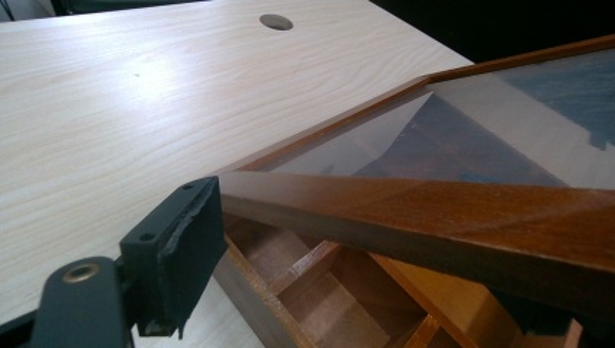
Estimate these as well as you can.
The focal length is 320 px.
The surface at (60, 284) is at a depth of 0.061 m.
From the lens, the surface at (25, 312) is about 0.168 m away.
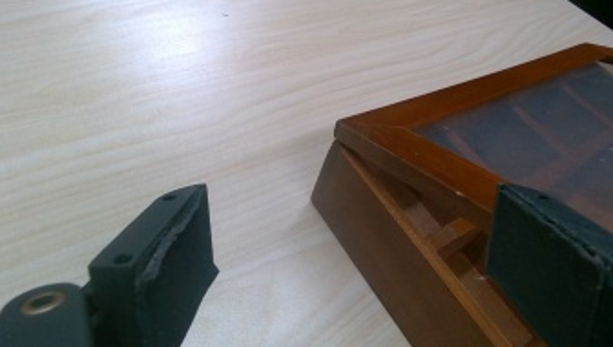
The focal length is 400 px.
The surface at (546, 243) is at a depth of 0.075 m.
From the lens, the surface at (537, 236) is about 0.078 m away.
